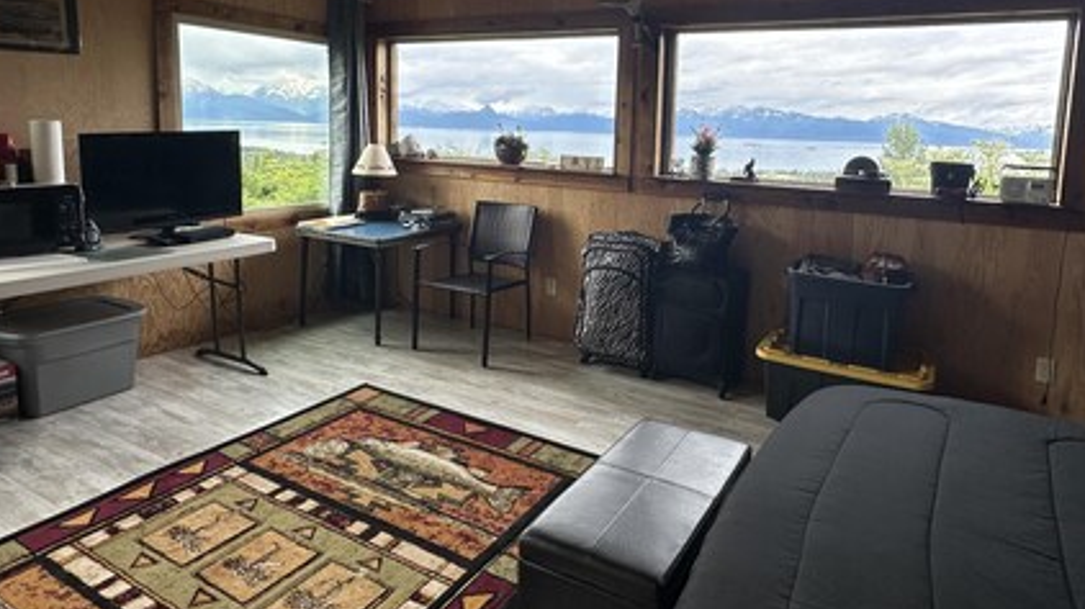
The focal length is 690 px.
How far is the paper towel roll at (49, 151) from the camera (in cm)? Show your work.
Endpoints: (46, 118), (48, 185)
Real size ≈ 28.7 cm
Apparent size = √((48 − 46)² + (185 − 118)²) = 67 px
Distance = focal length × real size / apparent size = 690 × 28.7 / 67 = 295.6 cm
